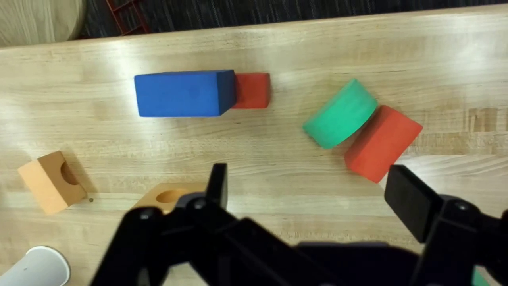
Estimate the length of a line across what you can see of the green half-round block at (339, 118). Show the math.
Actual span ≈ 7.7 cm
Edge pixels: (315, 141), (368, 91)
Apparent span = √((368 − 315)² + (141 − 91)²) = 73 px
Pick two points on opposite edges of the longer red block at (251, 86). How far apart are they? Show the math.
Actual span ≈ 3.7 cm
Edge pixels: (251, 73), (251, 108)
Apparent span = 108 − 73 = 35 px
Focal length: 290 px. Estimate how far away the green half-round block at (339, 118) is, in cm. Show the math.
Distance from the camera = focal length × actual span / apparent span = 290 × 7.7 / 73 = 30.6 cm
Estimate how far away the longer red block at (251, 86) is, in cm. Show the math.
Distance from the camera = focal length × actual span / apparent span = 290 × 3.7 / 35 = 30.7 cm
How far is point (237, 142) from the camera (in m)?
0.368
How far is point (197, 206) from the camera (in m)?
0.111
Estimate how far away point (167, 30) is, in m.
1.360
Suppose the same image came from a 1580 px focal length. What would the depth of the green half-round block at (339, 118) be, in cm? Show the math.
Distance from the camera = focal length × actual span / apparent span = 1580 × 7.7 / 73 = 166.7 cm
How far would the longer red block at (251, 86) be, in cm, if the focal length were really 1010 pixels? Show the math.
Distance from the camera = focal length × actual span / apparent span = 1010 × 3.7 / 35 = 106.8 cm
